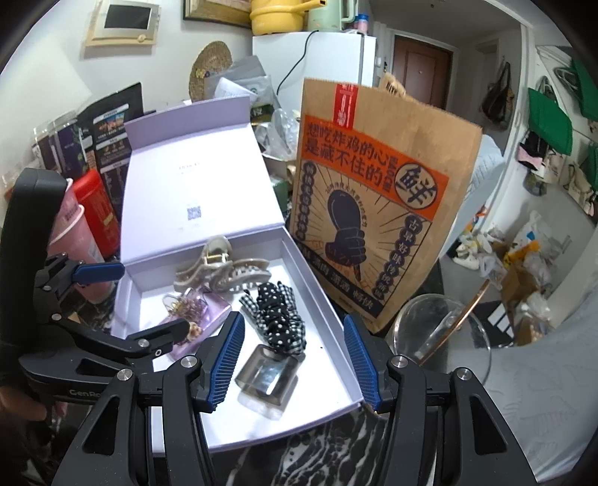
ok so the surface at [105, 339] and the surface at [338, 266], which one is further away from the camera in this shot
the surface at [338, 266]
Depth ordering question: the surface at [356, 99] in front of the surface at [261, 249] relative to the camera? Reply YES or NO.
YES
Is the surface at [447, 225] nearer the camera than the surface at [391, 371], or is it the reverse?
the surface at [391, 371]
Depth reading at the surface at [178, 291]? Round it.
roughly 10 in
